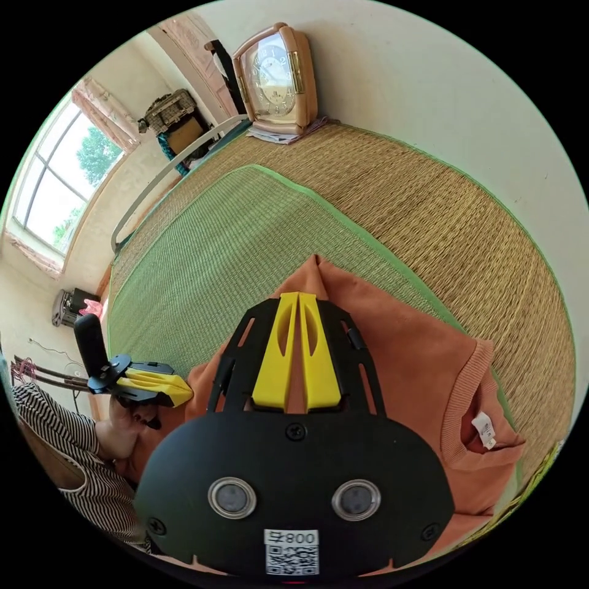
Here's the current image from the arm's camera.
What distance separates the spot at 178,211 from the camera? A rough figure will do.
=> Looks like 41 cm.
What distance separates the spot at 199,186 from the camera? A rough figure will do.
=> Looks like 42 cm.
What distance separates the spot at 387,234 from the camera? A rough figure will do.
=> Looks like 20 cm.
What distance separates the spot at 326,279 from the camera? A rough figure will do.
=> Looks like 18 cm.
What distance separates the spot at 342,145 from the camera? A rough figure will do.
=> Looks like 28 cm.
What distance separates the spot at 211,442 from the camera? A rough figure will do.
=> Looks like 4 cm.
